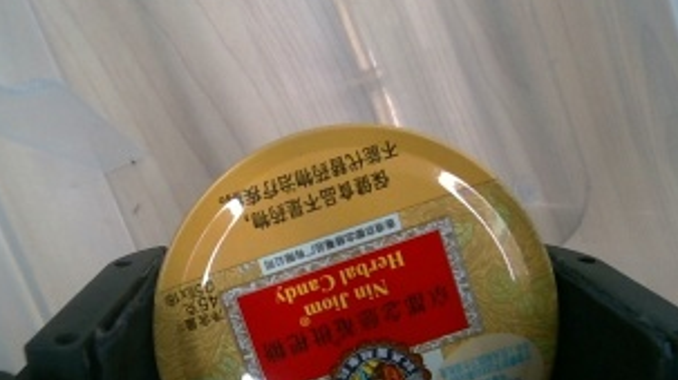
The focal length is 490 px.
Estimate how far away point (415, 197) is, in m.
0.077
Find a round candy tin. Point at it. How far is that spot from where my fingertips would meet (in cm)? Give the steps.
Where the fingertips would meet: pixel (344, 267), depth ≈ 11.2 cm
Round candy tin: pixel (356, 296), depth ≈ 7.7 cm
Forward = object depth - fingertip depth = 7.7 - 11.2 = -3.5 cm
Right of the fingertips ≈ -0.1 cm
Down from the fingertips ≈ 0.3 cm
Distance = sqrt(forward^2 + right^2 + down^2) = sqrt((-3.5)^2 + (-0.1)^2 + 0.3^2) = 3.5 cm
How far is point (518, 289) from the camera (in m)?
0.079
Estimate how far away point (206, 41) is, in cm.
17.2
